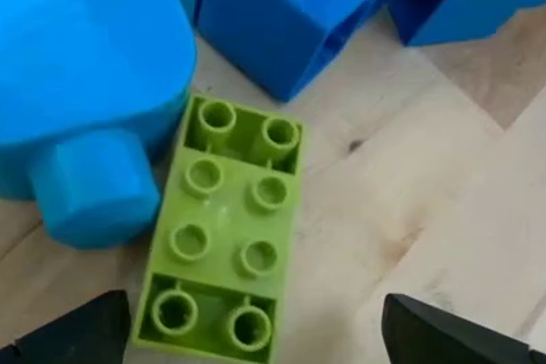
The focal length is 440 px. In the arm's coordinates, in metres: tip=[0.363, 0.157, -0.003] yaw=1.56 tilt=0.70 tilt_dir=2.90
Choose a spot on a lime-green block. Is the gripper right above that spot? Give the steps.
Lime-green block: at (223, 233)
Going straight down, the gripper lands at: (258, 310)
Gap right in the picture ≈ -0.011 m
Gap up in the picture ≈ 0.016 m
Picture right, in the arm's axes = (cos(yaw), sin(yaw)) = (cos(1.56), sin(1.56)) = (0.011, 1.000)
Picture up, in the arm's axes = (-sin(yaw), cos(yaw)) = (-1.000, 0.011)
Move = gap right * picture right + gap up * picture up = -0.011 * (0.011, 1.000) + 0.016 * (-1.000, 0.011) = (-0.016, -0.011) m
Target = tip + move = (0.363, 0.157) + (-0.016, -0.011) = (0.347, 0.146) m
Length of the move = sqrt((-0.016)^2 + (-0.011)^2) = 0.019 m
Lined up (within 0.02 m)? 0.019 < 0.02, so yes
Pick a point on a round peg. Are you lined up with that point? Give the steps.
Round peg: at (41, 105)
Going straight down, the gripper lands at: (258, 310)
Gap right in the picture ≈ -0.052 m
Gap up in the picture ≈ 0.036 m
Picture right, in the arm's axes = (cos(yaw), sin(yaw)) = (cos(1.56), sin(1.56)) = (0.011, 1.000)
Picture up, in the arm's axes = (-sin(yaw), cos(yaw)) = (-1.000, 0.011)
Move = gap right * picture right + gap up * picture up = -0.052 * (0.011, 1.000) + 0.036 * (-1.000, 0.011) = (-0.037, -0.052) m
Target = tip + move = (0.363, 0.157) + (-0.037, -0.052) = (0.326, 0.105) m
Length of the move = sqrt((-0.037)^2 + (-0.052)^2) = 0.064 m
Lined up (within 0.02 m)? 0.064 >= 0.02, so no
